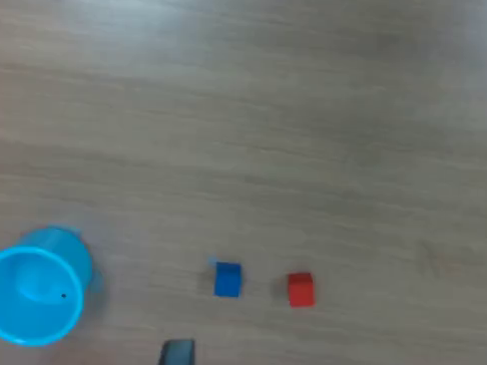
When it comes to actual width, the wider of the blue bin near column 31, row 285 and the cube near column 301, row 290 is the blue bin.
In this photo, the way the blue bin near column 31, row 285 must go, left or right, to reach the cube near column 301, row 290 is right.
